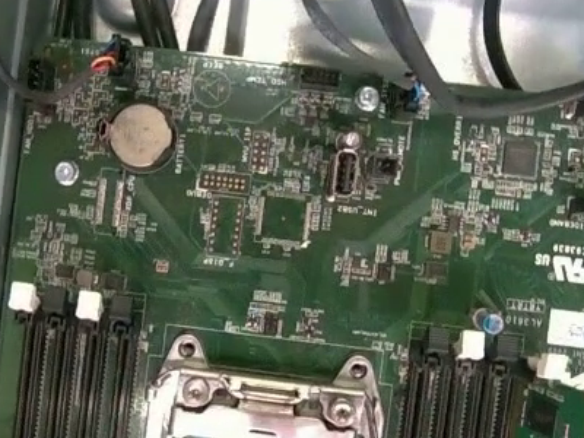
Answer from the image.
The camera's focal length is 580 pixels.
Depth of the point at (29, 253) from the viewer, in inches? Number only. 7.2
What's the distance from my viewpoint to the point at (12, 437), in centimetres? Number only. 17.8
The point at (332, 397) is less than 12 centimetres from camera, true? No
